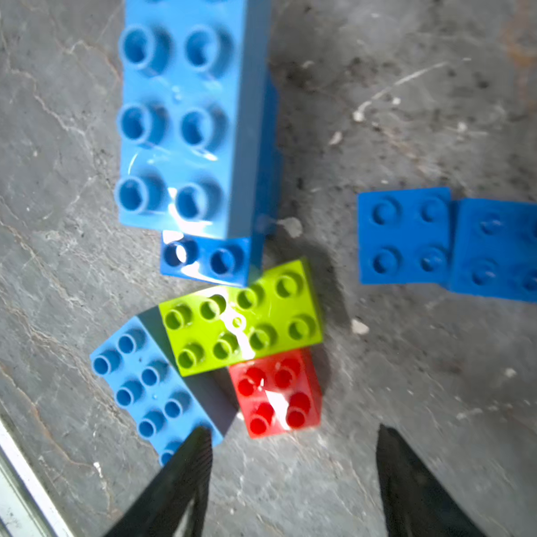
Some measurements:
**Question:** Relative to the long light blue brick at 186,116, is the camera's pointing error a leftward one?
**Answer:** no

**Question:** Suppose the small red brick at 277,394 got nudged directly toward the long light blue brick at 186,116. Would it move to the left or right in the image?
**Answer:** left

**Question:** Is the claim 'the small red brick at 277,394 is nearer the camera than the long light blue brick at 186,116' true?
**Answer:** no

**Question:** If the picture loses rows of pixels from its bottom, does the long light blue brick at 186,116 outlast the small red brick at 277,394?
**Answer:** yes

